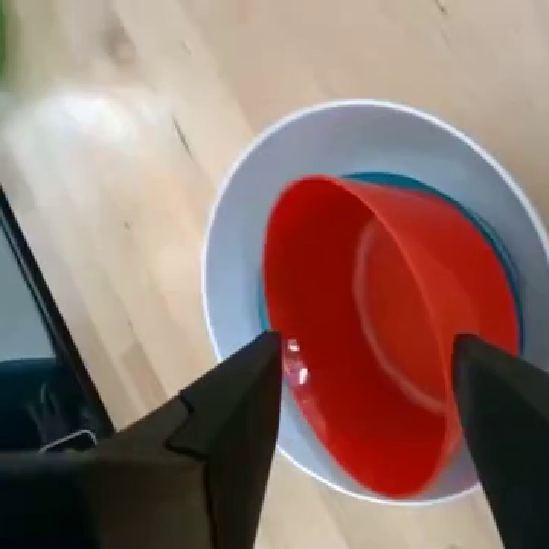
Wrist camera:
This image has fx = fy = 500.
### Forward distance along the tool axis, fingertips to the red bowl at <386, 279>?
Around 10 cm to go.

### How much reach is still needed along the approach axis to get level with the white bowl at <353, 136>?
11 cm forward.

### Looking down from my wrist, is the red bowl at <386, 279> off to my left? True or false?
False.

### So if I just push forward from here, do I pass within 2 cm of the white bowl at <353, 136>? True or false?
False.

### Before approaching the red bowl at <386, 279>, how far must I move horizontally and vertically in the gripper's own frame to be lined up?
Move 2 cm right and 2 cm down.

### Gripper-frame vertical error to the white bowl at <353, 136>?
It's 4 cm up in the gripper's frame.

